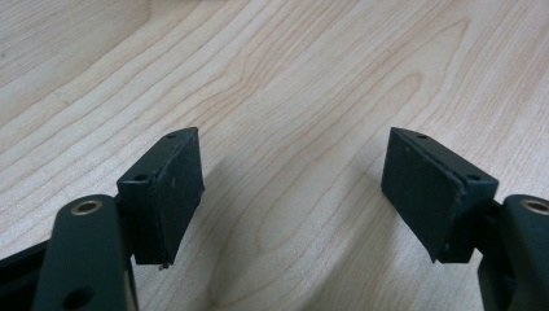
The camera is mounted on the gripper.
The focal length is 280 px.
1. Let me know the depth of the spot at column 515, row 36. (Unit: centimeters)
About 14 cm from the camera.
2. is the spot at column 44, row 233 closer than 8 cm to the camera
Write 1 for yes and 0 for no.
0
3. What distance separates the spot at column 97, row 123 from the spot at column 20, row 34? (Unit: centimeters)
Approximately 7 cm.
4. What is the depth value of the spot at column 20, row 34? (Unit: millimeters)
The depth is 137 mm.
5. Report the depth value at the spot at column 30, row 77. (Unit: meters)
Maybe 0.13 m.
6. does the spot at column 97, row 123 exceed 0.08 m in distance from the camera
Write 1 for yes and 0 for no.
1
